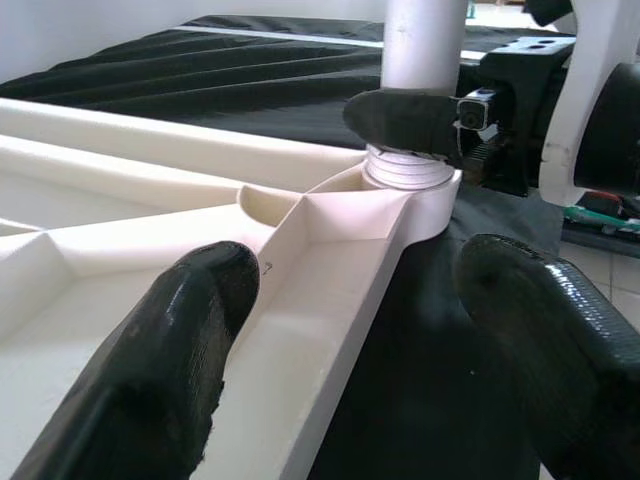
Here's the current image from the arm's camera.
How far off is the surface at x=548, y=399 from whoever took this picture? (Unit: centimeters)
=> 6.9 centimeters
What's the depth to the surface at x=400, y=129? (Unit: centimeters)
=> 19.8 centimeters
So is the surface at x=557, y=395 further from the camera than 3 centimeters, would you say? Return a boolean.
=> true
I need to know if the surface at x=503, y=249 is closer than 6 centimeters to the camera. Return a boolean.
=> false
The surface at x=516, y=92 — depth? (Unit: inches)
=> 6.2 inches
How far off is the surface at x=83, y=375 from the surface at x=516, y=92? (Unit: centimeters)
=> 16.5 centimeters
